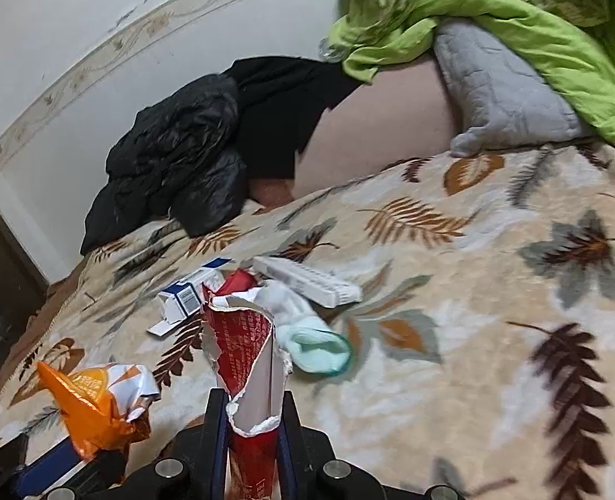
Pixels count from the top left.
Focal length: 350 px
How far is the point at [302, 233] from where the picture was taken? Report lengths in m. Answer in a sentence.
Measured from the camera, the point at [302, 233] is 0.526 meters away.
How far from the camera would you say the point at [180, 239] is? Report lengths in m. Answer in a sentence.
The estimated depth of the point at [180, 239] from the camera is 0.669 meters.
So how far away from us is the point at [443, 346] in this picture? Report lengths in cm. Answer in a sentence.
The depth of the point at [443, 346] is 25.8 centimeters.
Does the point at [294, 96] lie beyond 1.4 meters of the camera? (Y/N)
N
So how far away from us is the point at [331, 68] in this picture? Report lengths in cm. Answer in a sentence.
The z-distance from the camera to the point at [331, 68] is 71.3 centimeters.
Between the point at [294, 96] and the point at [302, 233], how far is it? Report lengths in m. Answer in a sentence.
The distance from the point at [302, 233] to the point at [294, 96] is 0.349 meters.
